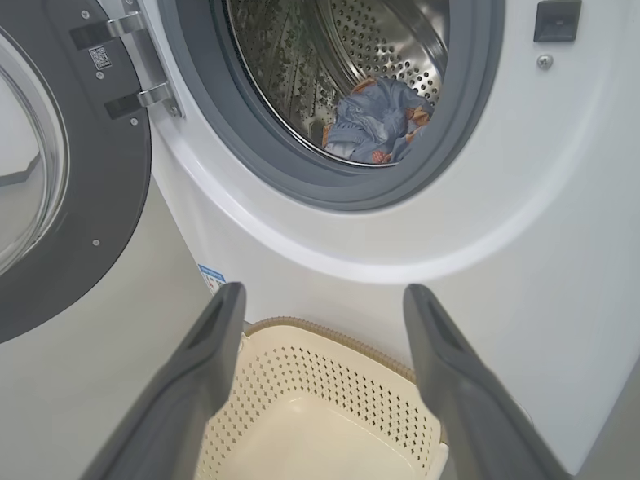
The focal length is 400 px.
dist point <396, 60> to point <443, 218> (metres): 0.43
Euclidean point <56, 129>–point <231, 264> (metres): 0.28
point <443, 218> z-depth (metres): 0.35
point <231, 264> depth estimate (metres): 0.60
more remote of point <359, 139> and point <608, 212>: point <359, 139>
